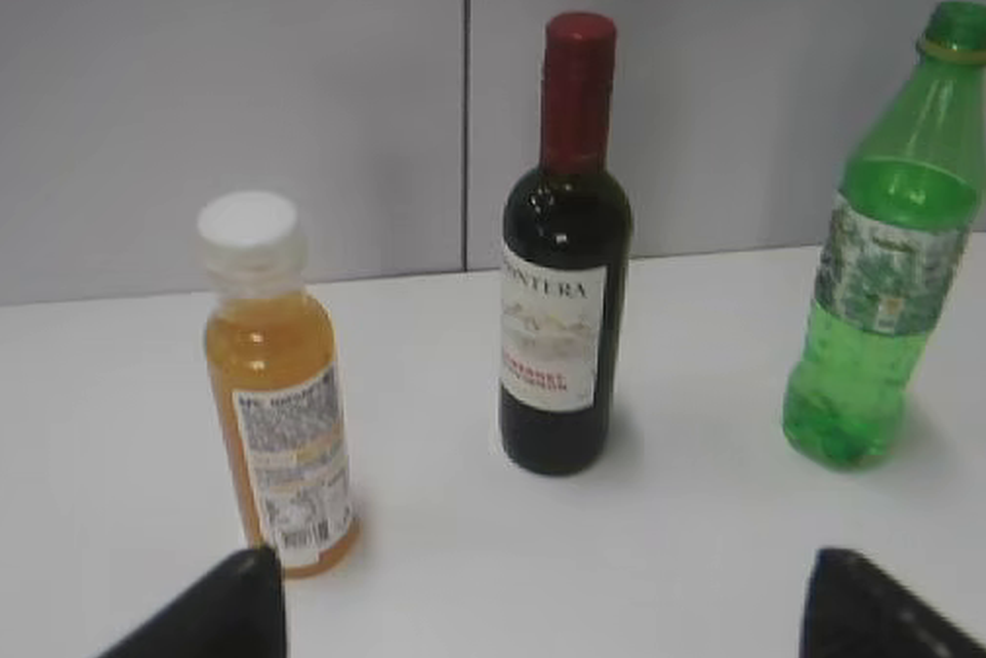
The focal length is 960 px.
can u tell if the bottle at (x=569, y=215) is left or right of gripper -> From what I can see, right.
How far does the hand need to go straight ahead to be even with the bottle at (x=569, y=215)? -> 29.9cm or so.
